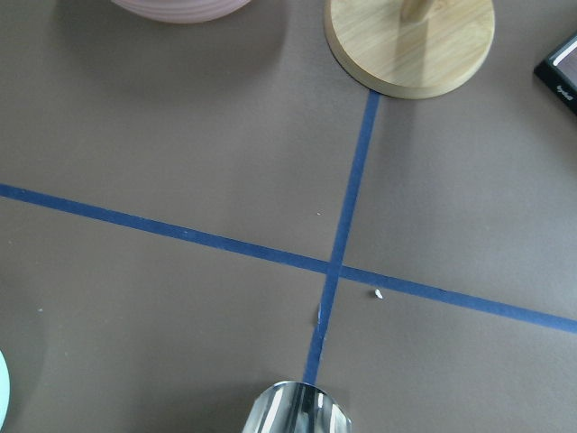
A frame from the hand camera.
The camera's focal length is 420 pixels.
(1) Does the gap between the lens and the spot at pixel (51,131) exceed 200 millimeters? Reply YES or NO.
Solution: YES
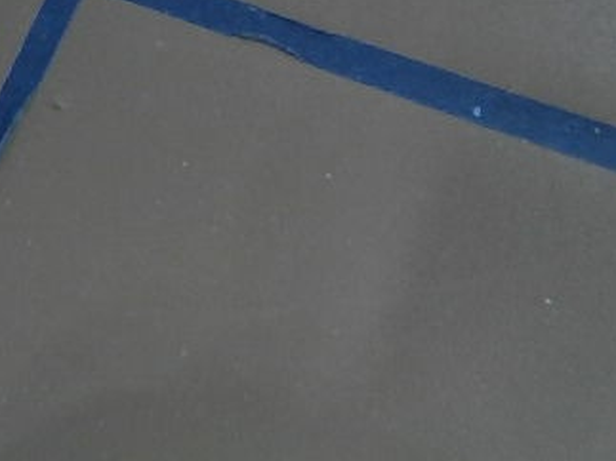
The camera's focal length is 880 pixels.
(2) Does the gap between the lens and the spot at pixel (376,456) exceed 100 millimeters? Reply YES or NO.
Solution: YES
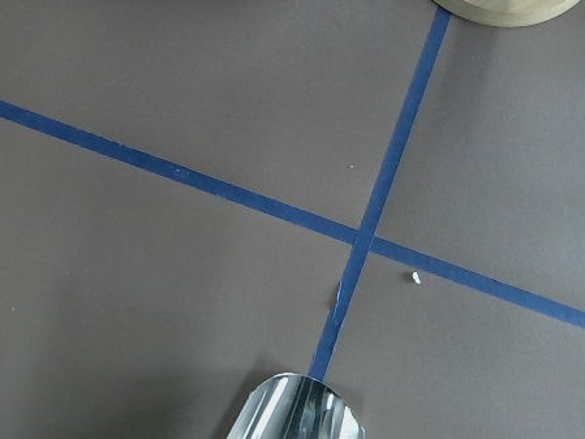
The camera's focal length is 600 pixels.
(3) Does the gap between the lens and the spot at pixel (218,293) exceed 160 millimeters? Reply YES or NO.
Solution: YES
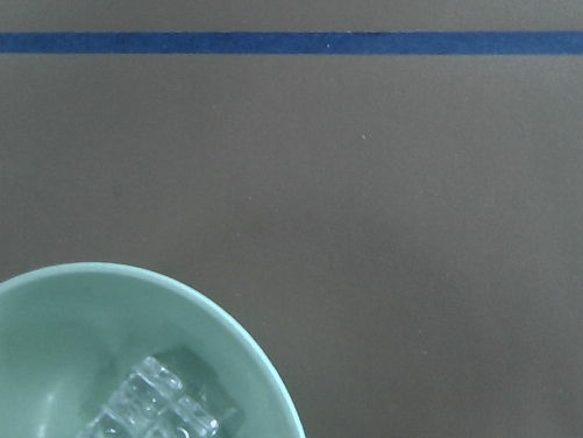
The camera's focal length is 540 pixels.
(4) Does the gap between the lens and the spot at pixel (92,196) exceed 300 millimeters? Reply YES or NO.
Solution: NO
